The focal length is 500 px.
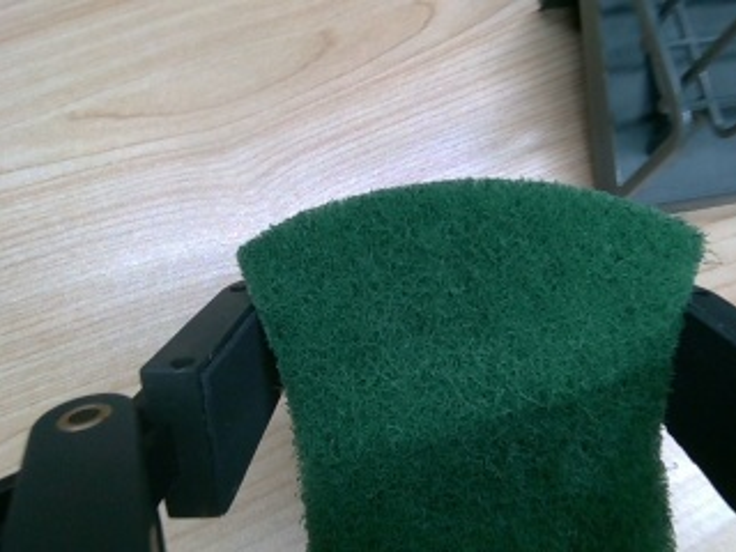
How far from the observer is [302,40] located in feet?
0.633

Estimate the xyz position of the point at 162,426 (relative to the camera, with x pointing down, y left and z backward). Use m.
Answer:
(0.020, 0.027, -0.069)

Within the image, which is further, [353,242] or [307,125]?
[307,125]

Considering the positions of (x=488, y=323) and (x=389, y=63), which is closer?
(x=488, y=323)

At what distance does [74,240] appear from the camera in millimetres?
177

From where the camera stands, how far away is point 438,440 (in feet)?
0.235

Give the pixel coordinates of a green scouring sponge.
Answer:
(465, 369)

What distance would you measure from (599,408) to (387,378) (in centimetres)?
3.1

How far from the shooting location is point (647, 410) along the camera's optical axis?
0.235 ft

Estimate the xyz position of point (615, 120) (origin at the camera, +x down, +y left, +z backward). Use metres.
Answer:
(-0.050, -0.080, -0.155)

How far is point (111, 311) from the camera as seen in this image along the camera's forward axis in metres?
0.171

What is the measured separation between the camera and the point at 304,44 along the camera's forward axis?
0.632 ft

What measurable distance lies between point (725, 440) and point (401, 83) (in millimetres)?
158

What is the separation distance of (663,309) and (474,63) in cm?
14.7

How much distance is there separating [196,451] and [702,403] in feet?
0.251

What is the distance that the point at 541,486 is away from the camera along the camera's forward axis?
2.83 inches

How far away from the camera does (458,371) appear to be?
0.071 meters

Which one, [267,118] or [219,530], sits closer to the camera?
[219,530]
